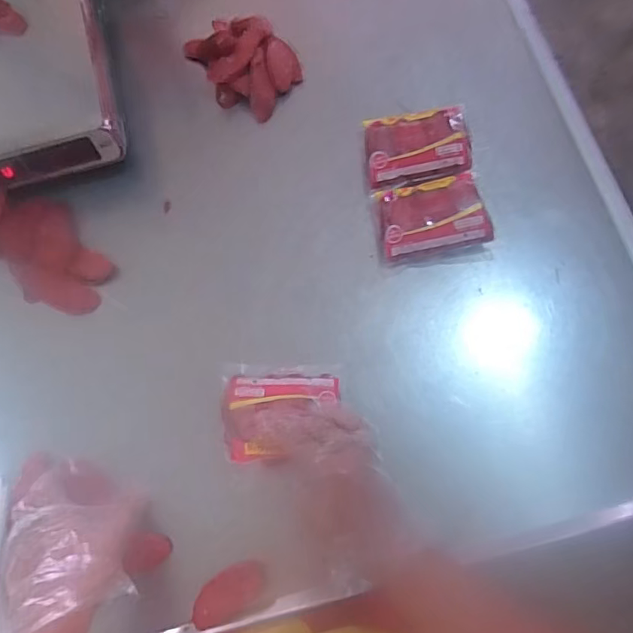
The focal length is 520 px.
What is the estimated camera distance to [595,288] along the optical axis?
0.629m

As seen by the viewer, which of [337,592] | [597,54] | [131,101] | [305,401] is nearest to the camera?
[337,592]

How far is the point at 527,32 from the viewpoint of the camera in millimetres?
732

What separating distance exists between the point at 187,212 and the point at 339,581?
0.493 meters

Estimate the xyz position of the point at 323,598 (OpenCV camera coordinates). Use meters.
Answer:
(0.007, 0.288, 0.527)

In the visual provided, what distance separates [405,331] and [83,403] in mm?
410

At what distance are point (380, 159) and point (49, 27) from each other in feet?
1.484

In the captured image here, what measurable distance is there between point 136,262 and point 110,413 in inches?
7.78

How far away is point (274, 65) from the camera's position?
2.381ft

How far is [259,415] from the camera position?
555mm

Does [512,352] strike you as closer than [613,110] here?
Yes

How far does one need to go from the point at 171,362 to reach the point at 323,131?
378mm

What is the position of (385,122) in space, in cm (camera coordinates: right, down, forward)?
(9.1, -25.6, 68.2)

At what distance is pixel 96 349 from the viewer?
659 mm

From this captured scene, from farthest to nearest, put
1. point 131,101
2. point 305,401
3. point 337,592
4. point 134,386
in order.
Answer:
point 131,101 > point 134,386 > point 305,401 > point 337,592

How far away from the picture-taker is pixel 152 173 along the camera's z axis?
715mm

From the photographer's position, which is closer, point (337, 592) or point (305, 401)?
point (337, 592)

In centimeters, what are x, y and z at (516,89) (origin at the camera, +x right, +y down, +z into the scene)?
(27.1, -30.8, 69.9)

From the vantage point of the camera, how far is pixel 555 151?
2.205 feet

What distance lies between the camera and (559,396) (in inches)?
24.12

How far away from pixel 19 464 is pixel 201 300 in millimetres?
293

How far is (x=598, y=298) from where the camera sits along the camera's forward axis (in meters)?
0.625

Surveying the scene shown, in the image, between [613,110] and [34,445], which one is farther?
[613,110]
